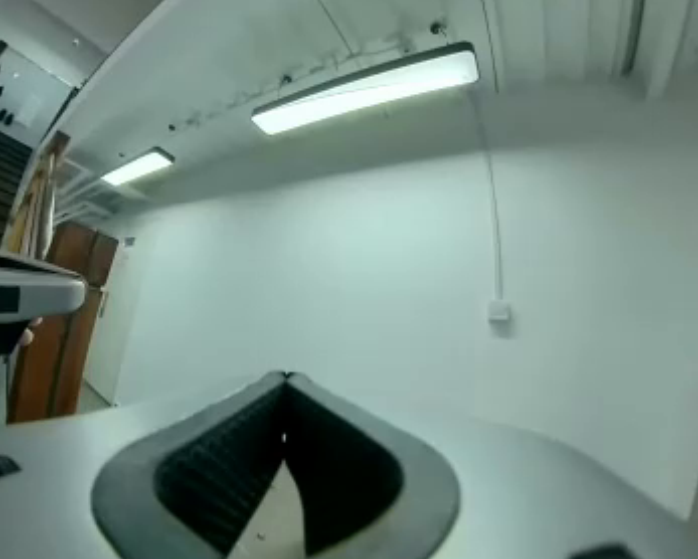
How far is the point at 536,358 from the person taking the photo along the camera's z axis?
1.217m

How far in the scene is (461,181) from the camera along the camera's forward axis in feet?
4.916

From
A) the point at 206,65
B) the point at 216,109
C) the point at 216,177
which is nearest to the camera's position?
the point at 206,65

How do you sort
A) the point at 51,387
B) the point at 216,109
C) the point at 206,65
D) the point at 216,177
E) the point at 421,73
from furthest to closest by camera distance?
the point at 216,177
the point at 216,109
the point at 206,65
the point at 421,73
the point at 51,387

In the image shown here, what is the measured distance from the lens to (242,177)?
7.239 feet

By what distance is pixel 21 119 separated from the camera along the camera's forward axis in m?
2.917

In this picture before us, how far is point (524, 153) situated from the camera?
4.556 ft

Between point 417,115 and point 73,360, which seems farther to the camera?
point 417,115

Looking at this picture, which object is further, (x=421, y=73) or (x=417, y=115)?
(x=417, y=115)

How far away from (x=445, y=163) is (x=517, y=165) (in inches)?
14.44

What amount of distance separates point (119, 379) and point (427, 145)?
3128 mm

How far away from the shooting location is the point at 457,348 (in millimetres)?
1358

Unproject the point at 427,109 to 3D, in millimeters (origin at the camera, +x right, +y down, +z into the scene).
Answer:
(506, -995, 1665)

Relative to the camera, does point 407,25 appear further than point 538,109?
No

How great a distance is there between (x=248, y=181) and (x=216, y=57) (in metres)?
0.988

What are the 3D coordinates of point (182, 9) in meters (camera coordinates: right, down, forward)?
(-0.653, -1.129, 0.836)

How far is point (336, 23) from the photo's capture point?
1.139 metres

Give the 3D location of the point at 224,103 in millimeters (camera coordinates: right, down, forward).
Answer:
(-799, -1169, 1683)

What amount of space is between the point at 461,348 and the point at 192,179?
102.64 inches

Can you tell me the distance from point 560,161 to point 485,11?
769mm

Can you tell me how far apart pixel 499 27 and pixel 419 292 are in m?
1.303

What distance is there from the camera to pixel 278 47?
4.176ft

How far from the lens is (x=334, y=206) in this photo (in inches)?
70.11
